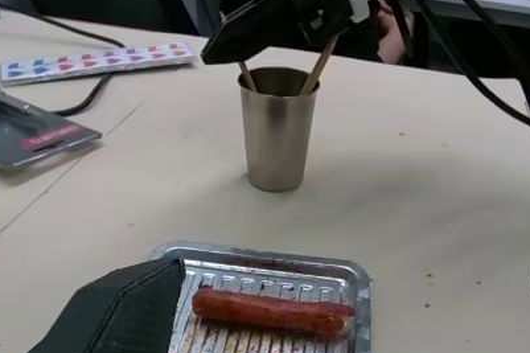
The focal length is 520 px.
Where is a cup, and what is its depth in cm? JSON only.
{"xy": [276, 113], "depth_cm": 40.4}
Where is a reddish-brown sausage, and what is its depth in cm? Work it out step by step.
Location: (327, 320)
Opposite edges: (193, 301), (351, 324)
Apparent size = √((351 - 193)² + (324 - 301)²) = 160 px
Real size ≈ 9.9 cm
Depth = focal length × real size / apparent size = 520 × 9.9 / 160 = 32.2 cm
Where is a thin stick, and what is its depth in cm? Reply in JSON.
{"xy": [315, 76], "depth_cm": 39.7}
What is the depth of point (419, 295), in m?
0.357
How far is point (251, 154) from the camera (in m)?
0.435
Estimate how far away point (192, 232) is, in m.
0.396
